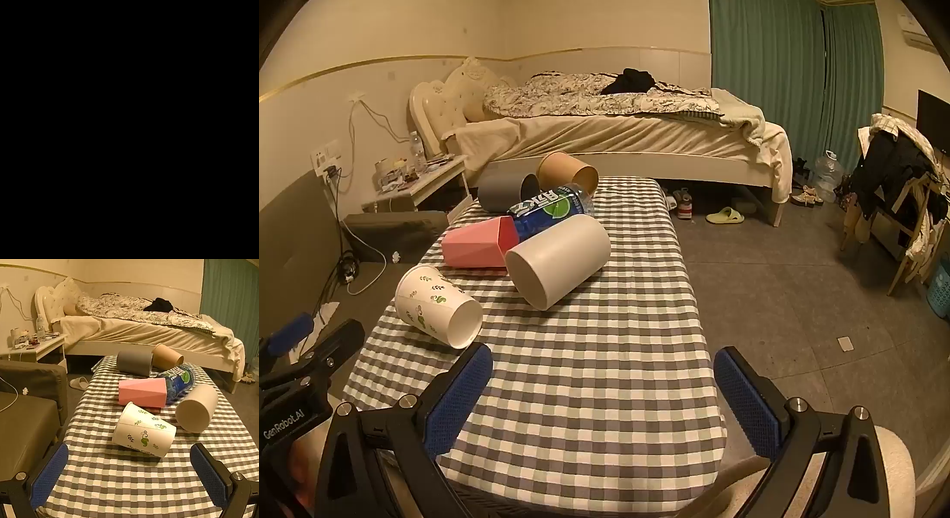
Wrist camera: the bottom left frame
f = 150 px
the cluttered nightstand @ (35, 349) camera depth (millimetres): 792
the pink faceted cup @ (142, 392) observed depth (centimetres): 30
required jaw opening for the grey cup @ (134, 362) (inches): 3
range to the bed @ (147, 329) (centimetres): 120
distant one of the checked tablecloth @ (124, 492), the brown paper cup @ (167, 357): brown paper cup
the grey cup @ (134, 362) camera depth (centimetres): 42
